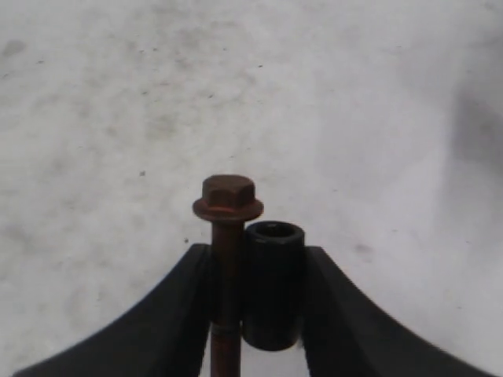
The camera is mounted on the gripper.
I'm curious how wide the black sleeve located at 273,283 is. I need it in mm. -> About 17mm
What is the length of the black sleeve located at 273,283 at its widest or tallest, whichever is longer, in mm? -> About 37mm
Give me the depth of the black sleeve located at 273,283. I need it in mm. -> About 109mm
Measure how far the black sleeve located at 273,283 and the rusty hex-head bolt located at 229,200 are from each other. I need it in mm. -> About 26mm
